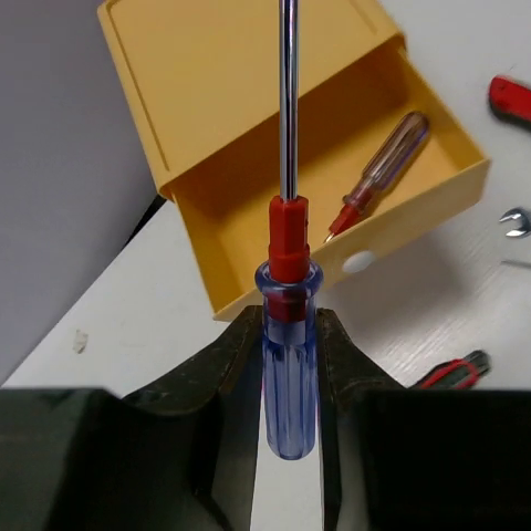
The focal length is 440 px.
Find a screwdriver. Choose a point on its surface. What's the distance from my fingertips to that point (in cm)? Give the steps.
Where the fingertips would meet: at (291, 318), depth ~ 14.9 cm
Screwdriver: at (397, 152), depth ~ 29.9 cm
Ahead = object depth - fingertip depth = 29.9 - 14.9 = 15.0 cm
Right of the fingertips ~ 6.8 cm
Down from the fingertips ~ -9.8 cm
Total distance = sqrt(ahead**2 + right**2 + down**2) = sqrt(15.0**2 + 6.8**2 + (-9.8)**2) = 19.2 cm
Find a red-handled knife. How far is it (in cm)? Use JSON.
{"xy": [518, 104], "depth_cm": 42.8}
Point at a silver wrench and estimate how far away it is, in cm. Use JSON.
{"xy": [530, 220], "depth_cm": 41.5}
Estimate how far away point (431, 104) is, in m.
0.270
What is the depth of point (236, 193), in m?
0.339
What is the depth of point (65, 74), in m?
0.405
